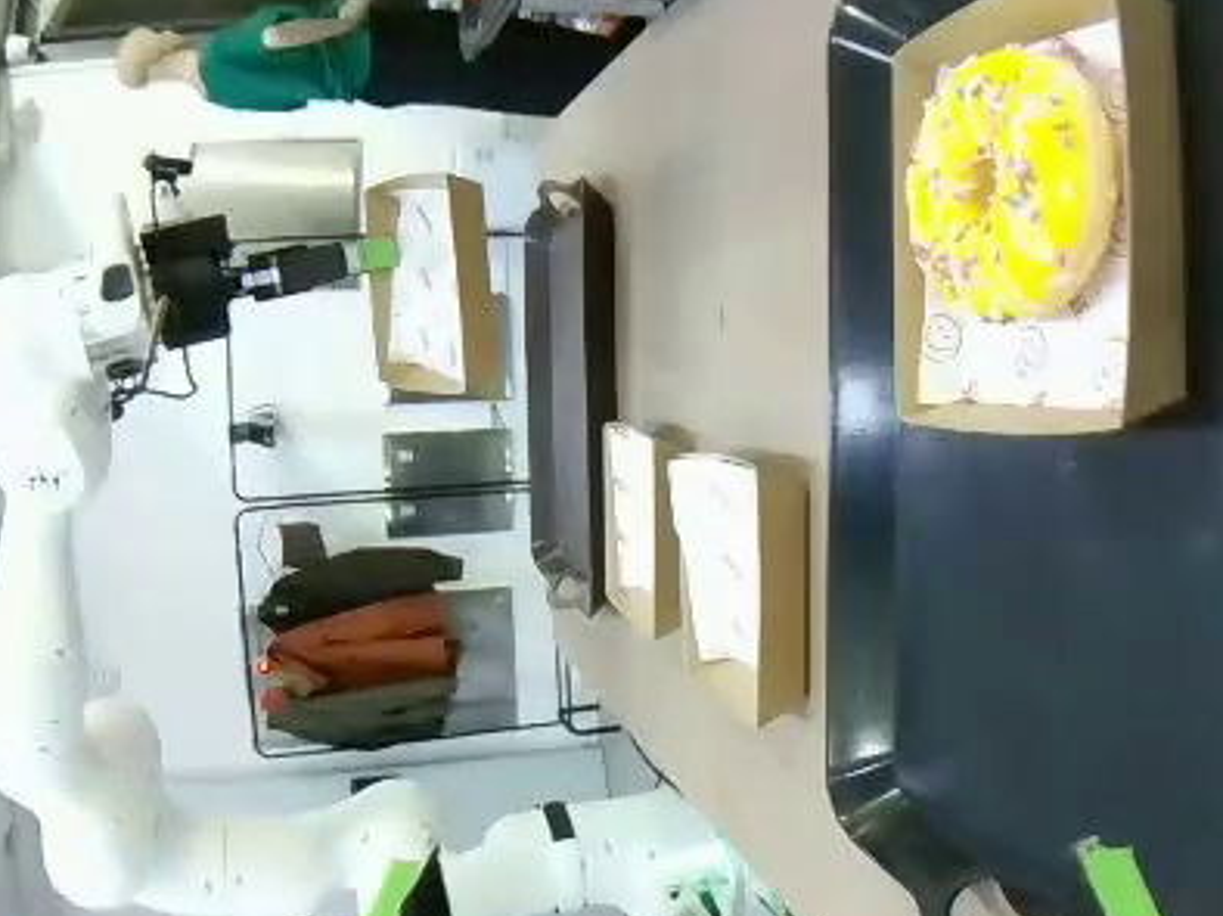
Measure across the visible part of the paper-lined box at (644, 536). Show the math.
Physical size ≈ 15.0 cm
Edges: (644, 433), (644, 634)
Size in pixels = 634 - 433 = 201 px
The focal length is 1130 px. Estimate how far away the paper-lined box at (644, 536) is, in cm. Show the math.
Depth = focal length × physical size / size in pixels = 1130 × 15.0 / 201 = 84.3 cm
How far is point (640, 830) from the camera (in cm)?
115.8
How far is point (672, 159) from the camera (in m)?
0.777
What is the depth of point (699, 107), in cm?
71.6
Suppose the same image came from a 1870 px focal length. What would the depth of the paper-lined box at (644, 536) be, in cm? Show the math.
Depth = focal length × physical size / size in pixels = 1870 × 15.0 / 201 = 139.6 cm
